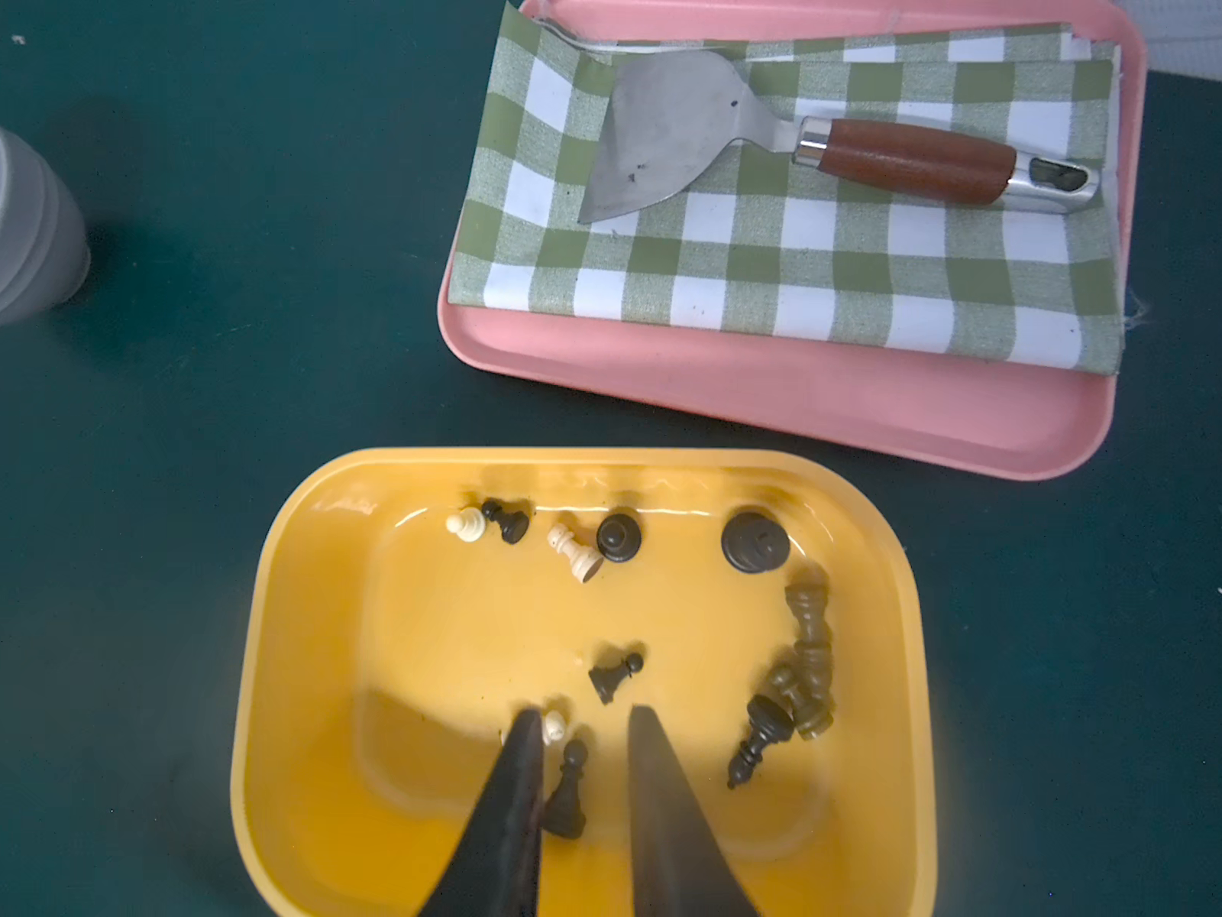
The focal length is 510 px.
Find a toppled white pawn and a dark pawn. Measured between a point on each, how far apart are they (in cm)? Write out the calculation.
Toppled white pawn: pixel (586, 558), depth: about 23.5 cm
Dark pawn: pixel (560, 810), depth: about 21.9 cm
Offset in the image plane: about 9.8 cm
Depth offset = 23.5 - 21.9 = 1.6 cm
Distance = sqrt(offset in the image plane^2 + depth offset^2) = sqrt(9.8^2 + 1.6^2) = 9.9 cm
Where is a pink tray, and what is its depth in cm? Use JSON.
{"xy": [1013, 422], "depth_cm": 22.2}
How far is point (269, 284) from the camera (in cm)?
32.2
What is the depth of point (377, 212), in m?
0.315
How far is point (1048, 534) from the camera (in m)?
0.222
